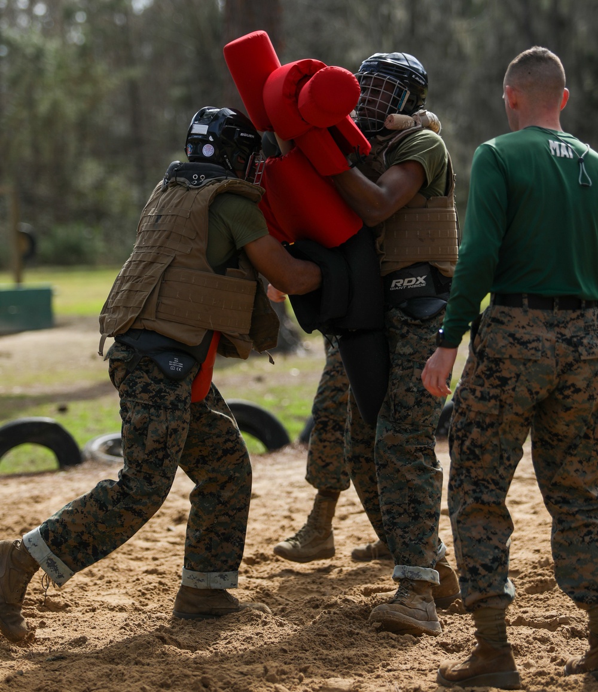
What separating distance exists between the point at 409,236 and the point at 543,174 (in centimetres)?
173

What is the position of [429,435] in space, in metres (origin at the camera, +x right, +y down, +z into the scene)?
(0.59, 0.40, 7.55)

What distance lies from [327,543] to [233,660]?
9.57 ft

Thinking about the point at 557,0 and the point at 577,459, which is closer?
the point at 577,459

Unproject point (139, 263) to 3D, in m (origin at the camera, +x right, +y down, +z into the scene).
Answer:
(-0.69, -0.35, 7.20)

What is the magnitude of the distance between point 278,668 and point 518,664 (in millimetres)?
929

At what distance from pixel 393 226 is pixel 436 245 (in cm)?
22

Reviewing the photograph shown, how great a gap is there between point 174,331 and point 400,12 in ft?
171

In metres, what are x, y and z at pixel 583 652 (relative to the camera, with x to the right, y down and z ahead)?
(1.13, 1.22, 6.64)

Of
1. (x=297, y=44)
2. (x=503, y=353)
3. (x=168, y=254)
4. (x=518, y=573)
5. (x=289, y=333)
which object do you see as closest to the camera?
(x=503, y=353)

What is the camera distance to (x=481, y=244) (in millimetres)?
5832

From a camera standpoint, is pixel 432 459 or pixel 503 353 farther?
pixel 432 459

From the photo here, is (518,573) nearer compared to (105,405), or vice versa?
(518,573)

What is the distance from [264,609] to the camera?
790 cm

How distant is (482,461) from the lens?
19.9ft

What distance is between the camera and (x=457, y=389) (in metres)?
6.32

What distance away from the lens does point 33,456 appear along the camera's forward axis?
1552 centimetres

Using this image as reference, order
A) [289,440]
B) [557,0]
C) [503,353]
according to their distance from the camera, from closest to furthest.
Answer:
[503,353] < [289,440] < [557,0]

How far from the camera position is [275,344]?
25.3 ft

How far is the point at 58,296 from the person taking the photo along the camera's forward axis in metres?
40.4

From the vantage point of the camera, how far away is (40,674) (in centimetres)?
650

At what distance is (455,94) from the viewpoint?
5756 centimetres

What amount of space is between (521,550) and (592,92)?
41018 millimetres
